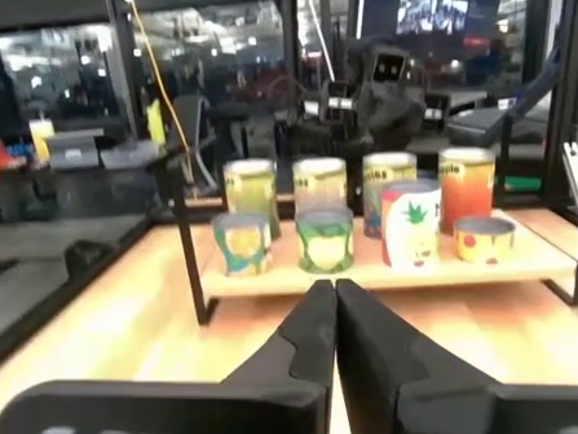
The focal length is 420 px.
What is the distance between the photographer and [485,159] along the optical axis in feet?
1.63

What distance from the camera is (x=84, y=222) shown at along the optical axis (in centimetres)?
376.4

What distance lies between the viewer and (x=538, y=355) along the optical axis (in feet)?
1.22

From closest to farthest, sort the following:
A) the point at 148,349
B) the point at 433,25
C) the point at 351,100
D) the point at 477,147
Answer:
1. the point at 148,349
2. the point at 351,100
3. the point at 477,147
4. the point at 433,25

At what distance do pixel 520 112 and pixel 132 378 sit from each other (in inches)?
27.23

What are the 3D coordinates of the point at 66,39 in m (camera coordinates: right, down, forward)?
(-1.849, -1.473, 3.477)

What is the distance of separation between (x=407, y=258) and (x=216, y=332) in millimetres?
221

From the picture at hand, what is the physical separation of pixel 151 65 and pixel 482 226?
11.550 feet

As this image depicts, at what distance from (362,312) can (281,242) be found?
47.3cm

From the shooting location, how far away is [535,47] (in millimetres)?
3348

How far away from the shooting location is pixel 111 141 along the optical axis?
2.09m

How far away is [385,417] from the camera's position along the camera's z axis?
64mm

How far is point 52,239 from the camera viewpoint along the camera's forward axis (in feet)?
11.41

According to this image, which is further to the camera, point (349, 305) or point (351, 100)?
point (351, 100)

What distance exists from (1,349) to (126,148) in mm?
1813

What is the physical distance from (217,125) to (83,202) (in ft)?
4.56

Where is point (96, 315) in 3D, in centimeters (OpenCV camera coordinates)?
(-23.5, 12.0, 50.8)

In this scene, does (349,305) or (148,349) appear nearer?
(349,305)

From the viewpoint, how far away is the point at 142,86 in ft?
11.50

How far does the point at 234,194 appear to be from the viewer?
0.54 metres

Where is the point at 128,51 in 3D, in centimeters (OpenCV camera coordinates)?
(-130.6, -134.8, 341.3)

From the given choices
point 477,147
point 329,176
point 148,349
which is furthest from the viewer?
point 477,147

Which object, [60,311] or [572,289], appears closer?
[572,289]
